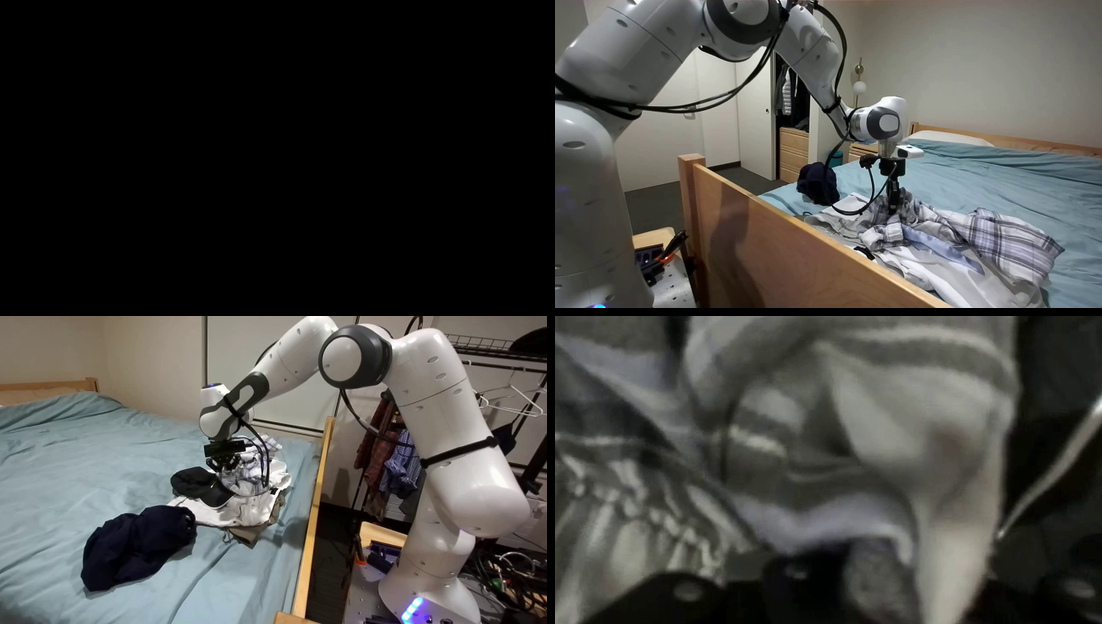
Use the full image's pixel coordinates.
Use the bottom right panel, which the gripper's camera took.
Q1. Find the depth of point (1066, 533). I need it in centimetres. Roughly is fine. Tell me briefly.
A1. Seen from the camera, point (1066, 533) lies at a depth of 21 centimetres.

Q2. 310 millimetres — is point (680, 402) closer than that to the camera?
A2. yep

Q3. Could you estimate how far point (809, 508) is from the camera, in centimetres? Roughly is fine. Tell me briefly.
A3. The range from the camera to point (809, 508) is 14 centimetres.

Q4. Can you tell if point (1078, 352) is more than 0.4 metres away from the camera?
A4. nope

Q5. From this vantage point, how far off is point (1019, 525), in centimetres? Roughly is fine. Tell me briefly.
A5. The z-distance from the camera to point (1019, 525) is 20 centimetres.

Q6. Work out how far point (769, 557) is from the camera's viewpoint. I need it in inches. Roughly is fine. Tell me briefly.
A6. In camera coordinates, point (769, 557) has a depth of 6 inches.

